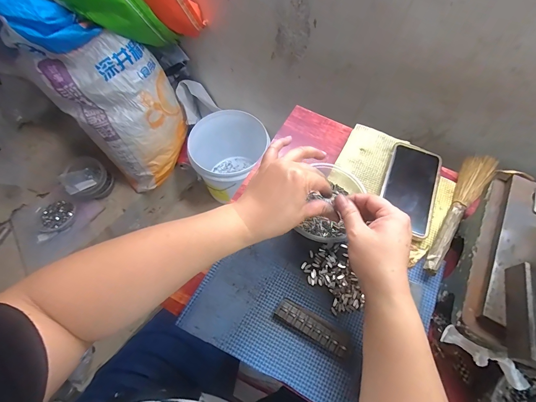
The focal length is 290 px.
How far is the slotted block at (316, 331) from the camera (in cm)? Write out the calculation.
Edge pixels: (276, 307), (349, 352)
True size ≈ 10.3 cm
Size in pixels = √((349 - 276)² + (352 - 307)²) = 86 px
Distance from the camera = focal length × true size / size in pixels = 290 × 10.3 / 86 = 34.7 cm
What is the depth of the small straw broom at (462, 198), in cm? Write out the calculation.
Edge pixels: (490, 155), (424, 268)
True size ≈ 18.7 cm
Size in pixels = √((490 - 424)² + (268 - 155)²) = 131 px
Distance from the camera = focal length × true size / size in pixels = 290 × 18.7 / 131 = 41.4 cm
